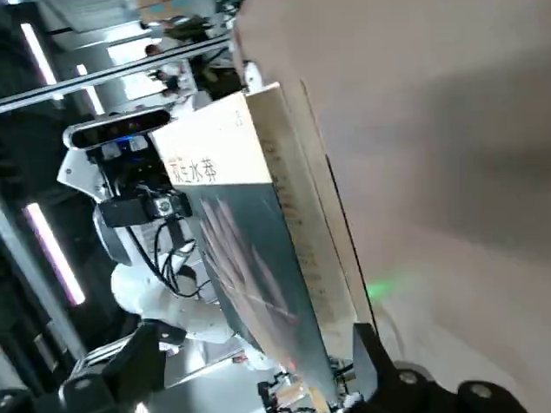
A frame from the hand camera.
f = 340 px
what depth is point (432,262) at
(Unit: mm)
622 millimetres.
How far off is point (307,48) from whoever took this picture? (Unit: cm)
79.7 centimetres.
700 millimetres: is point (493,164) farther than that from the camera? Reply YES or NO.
NO.
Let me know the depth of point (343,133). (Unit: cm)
77.8 centimetres.
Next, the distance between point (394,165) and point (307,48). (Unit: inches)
14.7 inches.
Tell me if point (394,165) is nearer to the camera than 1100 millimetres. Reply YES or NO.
YES.
